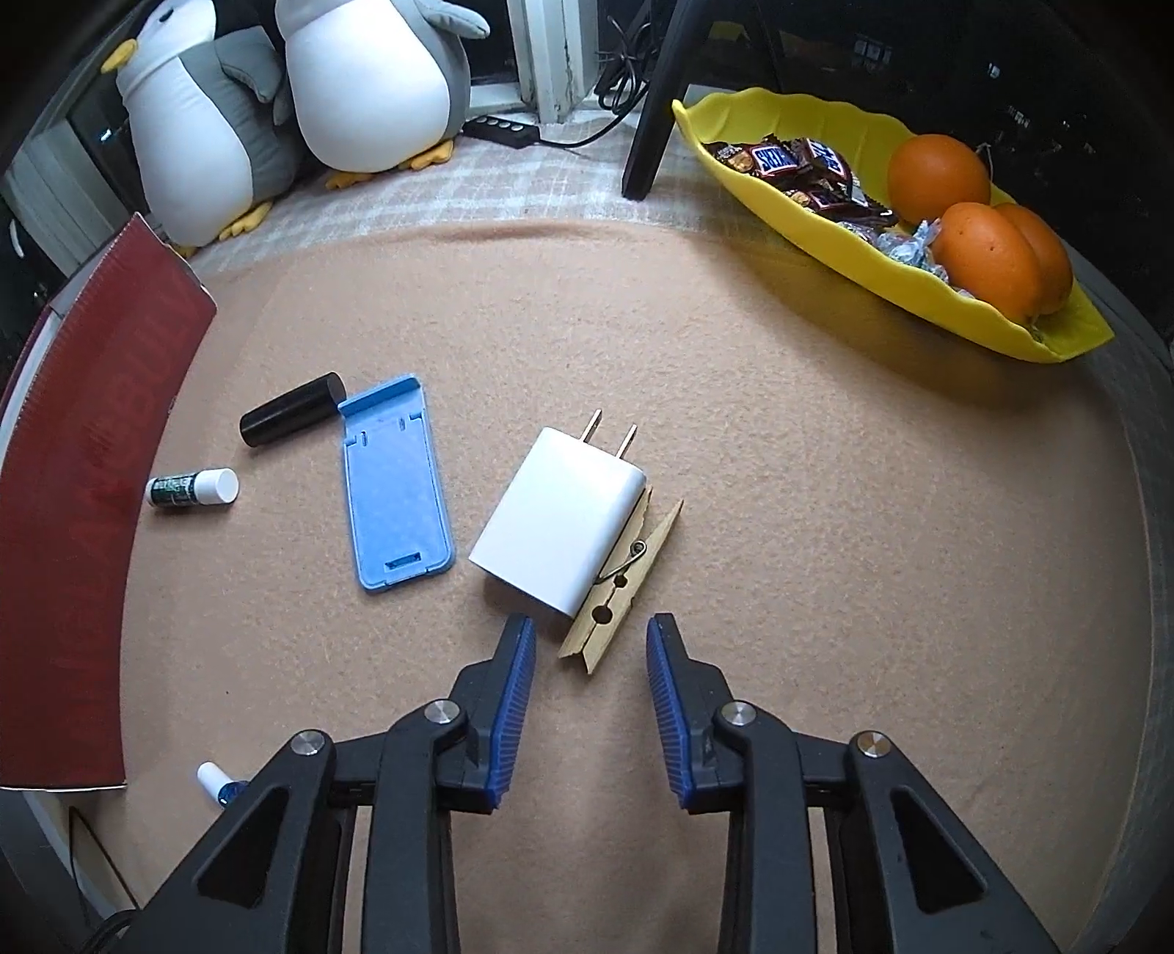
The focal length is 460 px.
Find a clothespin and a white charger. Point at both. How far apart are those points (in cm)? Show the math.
Clothespin: pixel (605, 607), depth ≈ 13.2 cm
White charger: pixel (552, 531), depth ≈ 12.6 cm
Difference across the image ≈ 2.7 cm
Depth difference = 13.2 - 12.6 = 0.6 cm
Total distance = √(difference across the image² + depth difference²) = √(2.7² + 0.6²) = 2.8 cm
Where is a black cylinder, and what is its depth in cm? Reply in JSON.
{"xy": [312, 402], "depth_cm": 15.6}
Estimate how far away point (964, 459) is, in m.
0.149
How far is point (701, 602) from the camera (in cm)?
13.9
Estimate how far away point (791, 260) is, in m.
0.185
